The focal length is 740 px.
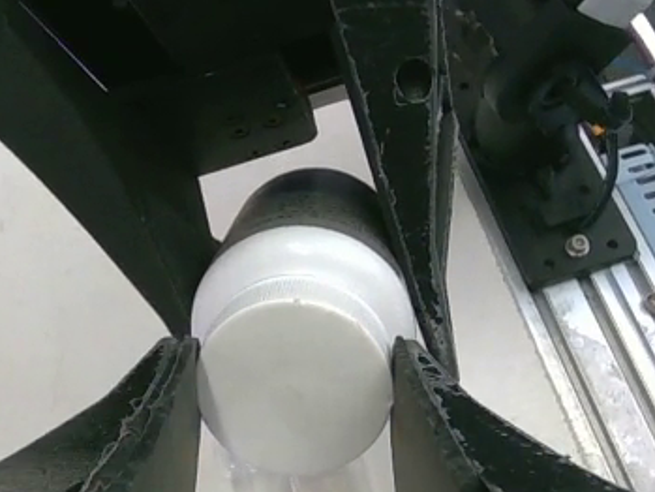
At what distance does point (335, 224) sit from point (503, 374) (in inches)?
11.14

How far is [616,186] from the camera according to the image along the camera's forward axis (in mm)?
469

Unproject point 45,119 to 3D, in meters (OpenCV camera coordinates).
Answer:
(-0.058, -0.026, 0.150)

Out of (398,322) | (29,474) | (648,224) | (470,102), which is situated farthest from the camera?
(470,102)

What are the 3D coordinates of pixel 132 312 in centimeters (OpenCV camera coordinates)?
(-12.2, 4.2, 45.2)

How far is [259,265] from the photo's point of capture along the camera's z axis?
15.4cm

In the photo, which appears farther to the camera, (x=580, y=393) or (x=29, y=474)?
(x=580, y=393)

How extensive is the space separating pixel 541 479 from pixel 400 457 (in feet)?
0.17

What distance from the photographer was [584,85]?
1.221ft

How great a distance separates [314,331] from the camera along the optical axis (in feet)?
0.46

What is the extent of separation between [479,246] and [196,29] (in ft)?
1.05

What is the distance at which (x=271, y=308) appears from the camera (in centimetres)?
13.8

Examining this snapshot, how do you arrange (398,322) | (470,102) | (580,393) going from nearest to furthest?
(398,322), (580,393), (470,102)

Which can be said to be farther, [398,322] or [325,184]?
[325,184]

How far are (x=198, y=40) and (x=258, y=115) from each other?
37 millimetres

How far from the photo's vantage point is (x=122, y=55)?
172 millimetres

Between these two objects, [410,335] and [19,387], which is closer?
[410,335]

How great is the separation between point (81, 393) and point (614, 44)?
349 millimetres

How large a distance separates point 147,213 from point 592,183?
35.4 cm

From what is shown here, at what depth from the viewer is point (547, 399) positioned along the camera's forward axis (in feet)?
1.35

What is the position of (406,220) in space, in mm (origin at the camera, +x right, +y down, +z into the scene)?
(18, -6, 167)

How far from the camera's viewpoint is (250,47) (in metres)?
0.17

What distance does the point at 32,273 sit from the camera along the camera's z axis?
0.47m
